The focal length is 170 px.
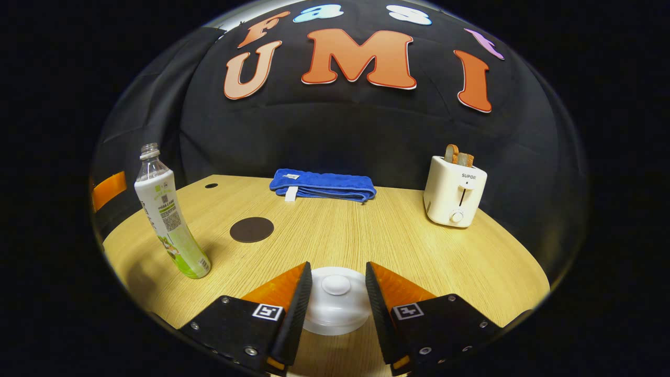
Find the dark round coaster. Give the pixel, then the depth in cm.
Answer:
(252, 229), 33.1 cm

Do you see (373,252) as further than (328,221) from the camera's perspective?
No

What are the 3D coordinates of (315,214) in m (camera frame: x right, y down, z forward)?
(-0.052, 0.063, 0.435)

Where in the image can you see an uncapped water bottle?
[169,214]

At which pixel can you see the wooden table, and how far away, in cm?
(418, 246), 30.2 cm

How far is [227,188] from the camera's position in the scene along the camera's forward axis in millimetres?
563

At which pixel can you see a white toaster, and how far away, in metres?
(454, 190), 0.332 metres

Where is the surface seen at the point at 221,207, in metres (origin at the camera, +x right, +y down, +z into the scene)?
(-0.340, 0.047, 0.413)

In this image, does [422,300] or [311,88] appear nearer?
[422,300]

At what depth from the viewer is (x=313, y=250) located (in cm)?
29.0

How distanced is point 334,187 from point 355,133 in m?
0.234

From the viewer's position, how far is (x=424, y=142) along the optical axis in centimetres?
52.7

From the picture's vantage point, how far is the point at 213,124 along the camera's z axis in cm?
58.1

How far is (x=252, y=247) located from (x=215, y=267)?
8.9cm

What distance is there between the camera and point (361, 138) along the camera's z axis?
57.6 cm

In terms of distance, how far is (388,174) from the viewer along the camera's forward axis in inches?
24.93

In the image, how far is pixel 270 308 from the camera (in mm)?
62

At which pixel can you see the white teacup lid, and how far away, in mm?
(336,301), 111 mm

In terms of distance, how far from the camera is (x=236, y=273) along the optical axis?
0.203 m

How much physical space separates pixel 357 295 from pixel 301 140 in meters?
0.611

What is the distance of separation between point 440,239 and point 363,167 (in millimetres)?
418

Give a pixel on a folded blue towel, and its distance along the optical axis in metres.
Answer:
(321, 184), 0.582 metres

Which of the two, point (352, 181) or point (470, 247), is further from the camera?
point (352, 181)
